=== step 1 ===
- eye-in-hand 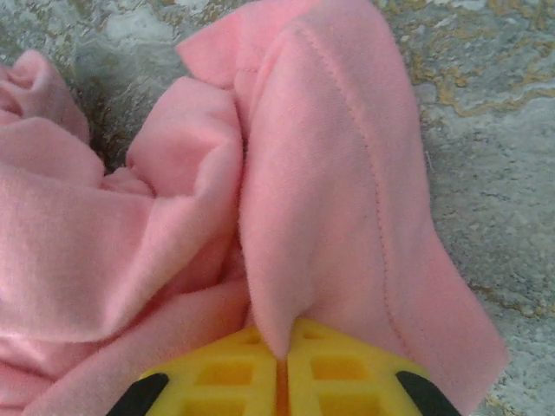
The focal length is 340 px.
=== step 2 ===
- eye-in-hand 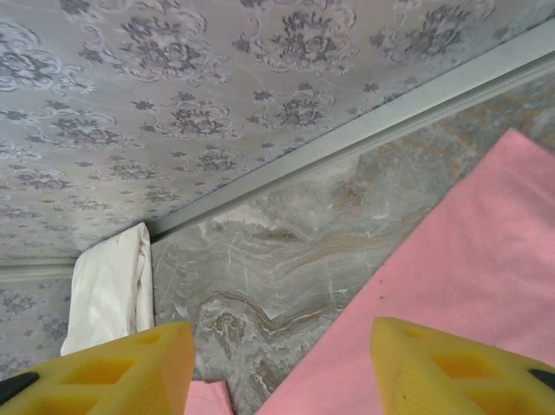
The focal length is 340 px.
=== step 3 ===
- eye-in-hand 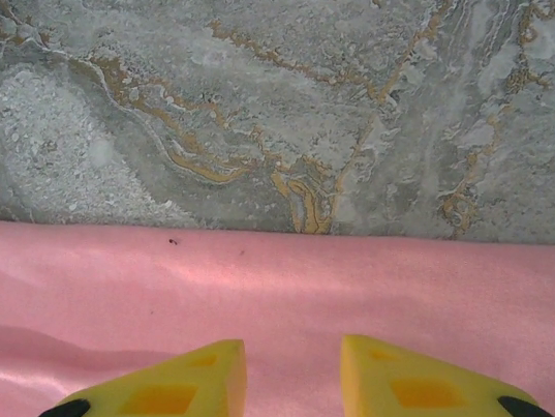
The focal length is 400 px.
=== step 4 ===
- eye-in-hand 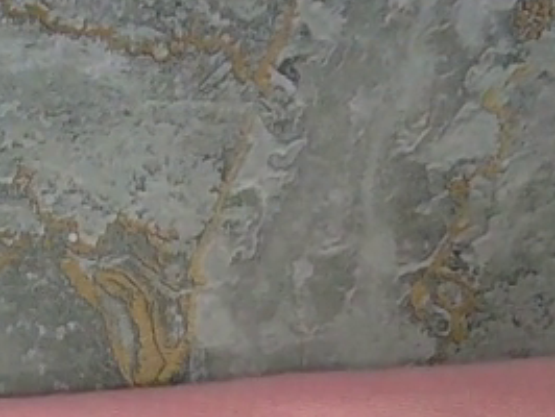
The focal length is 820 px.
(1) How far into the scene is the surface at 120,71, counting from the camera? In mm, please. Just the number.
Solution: 141
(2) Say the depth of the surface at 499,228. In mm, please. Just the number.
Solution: 124
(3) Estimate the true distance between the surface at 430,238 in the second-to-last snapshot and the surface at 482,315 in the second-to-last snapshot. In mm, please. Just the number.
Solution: 29
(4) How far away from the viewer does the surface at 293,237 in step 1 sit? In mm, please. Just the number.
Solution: 76
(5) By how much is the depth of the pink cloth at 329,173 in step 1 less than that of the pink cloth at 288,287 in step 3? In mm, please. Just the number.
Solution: 66
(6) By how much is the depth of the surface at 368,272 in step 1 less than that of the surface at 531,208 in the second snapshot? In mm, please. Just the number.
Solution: 118
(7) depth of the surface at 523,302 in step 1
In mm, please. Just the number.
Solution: 93
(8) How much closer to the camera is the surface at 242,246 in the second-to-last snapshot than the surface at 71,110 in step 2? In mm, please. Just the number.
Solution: 86
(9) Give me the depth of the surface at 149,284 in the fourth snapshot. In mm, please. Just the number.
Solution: 138
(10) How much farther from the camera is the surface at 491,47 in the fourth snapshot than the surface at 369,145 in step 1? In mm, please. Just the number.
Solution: 45
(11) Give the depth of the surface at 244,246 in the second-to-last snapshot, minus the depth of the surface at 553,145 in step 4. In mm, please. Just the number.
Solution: 28
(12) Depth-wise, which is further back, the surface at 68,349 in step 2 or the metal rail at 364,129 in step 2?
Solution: surface at 68,349 in step 2
